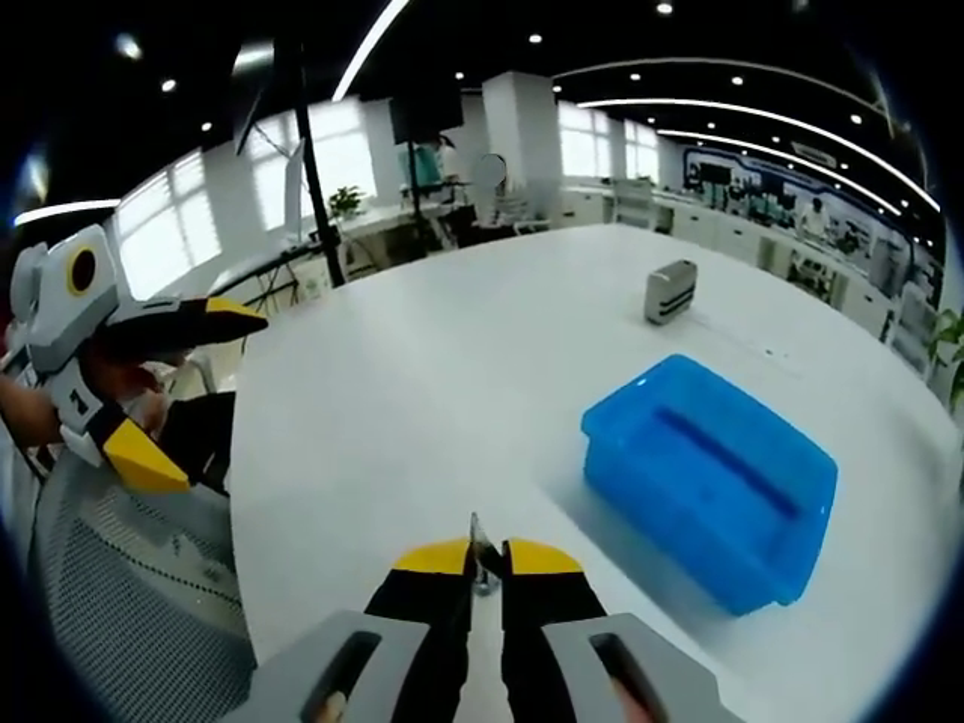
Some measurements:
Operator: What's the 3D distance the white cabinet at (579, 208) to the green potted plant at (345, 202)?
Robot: 2.299m
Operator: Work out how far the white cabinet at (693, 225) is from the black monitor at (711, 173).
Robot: 3.099m
